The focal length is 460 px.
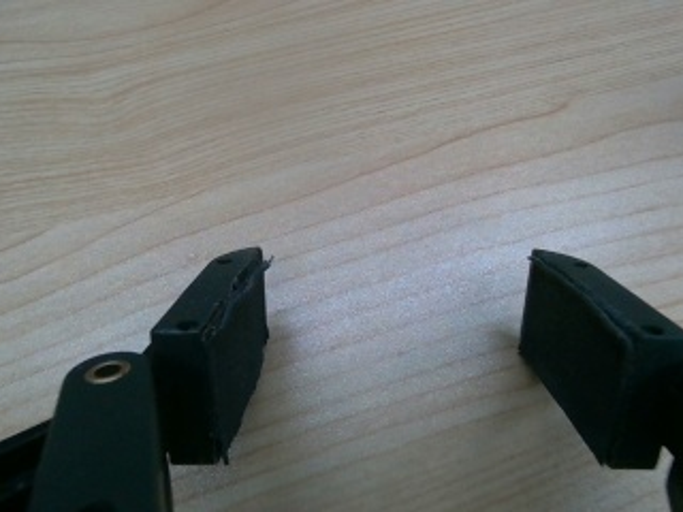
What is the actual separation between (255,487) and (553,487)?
6.0cm

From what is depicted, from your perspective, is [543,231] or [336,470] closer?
[336,470]

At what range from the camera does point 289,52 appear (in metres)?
0.161

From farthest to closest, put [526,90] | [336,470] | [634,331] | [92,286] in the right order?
[526,90] > [92,286] > [336,470] > [634,331]

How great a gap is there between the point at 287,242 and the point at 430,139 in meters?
0.054

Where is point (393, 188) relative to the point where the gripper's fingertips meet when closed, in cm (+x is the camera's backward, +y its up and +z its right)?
(-1.7, 2.6, 0.3)

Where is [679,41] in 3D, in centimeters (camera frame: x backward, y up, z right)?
(-16.0, 7.6, 12.0)

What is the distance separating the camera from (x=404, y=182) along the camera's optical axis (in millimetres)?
131

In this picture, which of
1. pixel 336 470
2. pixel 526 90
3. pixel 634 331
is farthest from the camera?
pixel 526 90

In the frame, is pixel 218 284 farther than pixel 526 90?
No

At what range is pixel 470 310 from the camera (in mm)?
112

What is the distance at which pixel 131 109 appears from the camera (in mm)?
148

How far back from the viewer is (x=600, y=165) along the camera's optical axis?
0.437 ft

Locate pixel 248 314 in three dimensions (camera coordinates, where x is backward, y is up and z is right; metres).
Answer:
(-0.085, -0.011, -0.017)

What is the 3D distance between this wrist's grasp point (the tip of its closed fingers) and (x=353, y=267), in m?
0.011

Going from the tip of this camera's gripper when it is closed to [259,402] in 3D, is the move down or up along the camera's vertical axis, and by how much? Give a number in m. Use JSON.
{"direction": "down", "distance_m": 0.025}

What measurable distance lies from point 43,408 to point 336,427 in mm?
64

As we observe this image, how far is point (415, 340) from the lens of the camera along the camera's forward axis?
108mm

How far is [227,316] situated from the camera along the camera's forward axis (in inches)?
2.93

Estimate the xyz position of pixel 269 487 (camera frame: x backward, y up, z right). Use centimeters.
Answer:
(-9.3, -4.7, -1.4)

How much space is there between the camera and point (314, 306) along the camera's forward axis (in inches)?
4.46

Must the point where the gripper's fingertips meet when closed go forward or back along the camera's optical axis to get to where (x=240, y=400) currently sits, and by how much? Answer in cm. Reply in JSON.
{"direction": "back", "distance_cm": 3.3}

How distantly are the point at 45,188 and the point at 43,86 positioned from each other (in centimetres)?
4.5

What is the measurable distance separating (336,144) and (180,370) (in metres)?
0.090

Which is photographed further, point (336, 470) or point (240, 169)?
point (240, 169)

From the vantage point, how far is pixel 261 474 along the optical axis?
0.310ft

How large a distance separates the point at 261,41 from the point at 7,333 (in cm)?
12.0
